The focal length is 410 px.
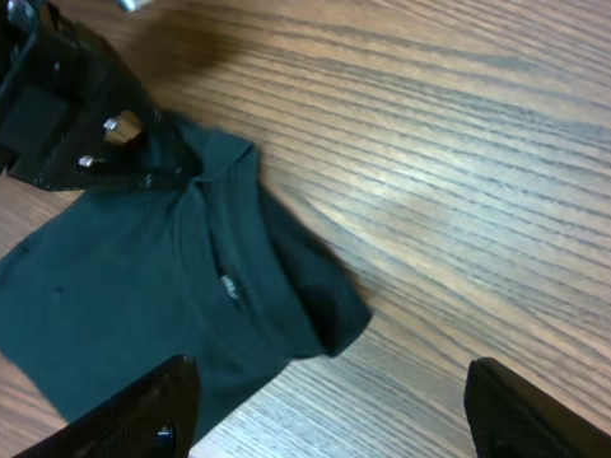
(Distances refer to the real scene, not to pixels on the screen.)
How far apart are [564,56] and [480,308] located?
0.14m

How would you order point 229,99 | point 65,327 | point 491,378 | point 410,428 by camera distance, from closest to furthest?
1. point 491,378
2. point 410,428
3. point 229,99
4. point 65,327

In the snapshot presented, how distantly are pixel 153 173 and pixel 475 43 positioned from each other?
0.19 meters

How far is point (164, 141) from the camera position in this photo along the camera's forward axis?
0.23m

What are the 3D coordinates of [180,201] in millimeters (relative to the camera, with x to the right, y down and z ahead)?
(-77, -17, 260)

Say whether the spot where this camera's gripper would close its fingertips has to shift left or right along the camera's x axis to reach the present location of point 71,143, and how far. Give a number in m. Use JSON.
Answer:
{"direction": "left", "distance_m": 0.108}

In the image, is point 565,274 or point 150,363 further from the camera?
point 150,363

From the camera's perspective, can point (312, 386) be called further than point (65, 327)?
No

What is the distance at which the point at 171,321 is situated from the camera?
26.3 centimetres

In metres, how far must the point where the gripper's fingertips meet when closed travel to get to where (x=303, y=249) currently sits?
0.15

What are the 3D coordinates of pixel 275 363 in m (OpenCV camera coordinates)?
(-0.017, 0.079, 0.246)

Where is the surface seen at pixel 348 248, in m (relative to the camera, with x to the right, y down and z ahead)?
(0.025, 0.011, 0.238)

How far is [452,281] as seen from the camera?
0.22 metres

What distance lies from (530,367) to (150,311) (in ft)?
0.74

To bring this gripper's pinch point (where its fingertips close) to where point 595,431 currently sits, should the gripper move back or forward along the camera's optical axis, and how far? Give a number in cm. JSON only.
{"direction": "back", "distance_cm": 3.7}

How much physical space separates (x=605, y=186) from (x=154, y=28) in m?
0.28

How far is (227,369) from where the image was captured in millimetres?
252

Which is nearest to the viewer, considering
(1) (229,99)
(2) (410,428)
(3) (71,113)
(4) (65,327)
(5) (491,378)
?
(5) (491,378)

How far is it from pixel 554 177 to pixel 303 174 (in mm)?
138

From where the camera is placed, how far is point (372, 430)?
0.23 metres

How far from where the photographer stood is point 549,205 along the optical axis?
0.21 m

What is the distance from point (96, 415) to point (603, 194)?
240 mm

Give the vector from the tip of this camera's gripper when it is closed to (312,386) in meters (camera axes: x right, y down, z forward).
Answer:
(-0.001, 0.058, 0.148)

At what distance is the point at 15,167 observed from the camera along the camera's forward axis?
0.18m

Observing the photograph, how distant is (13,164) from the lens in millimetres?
178

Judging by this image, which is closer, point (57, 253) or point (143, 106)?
point (143, 106)

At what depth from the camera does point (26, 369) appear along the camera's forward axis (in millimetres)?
291
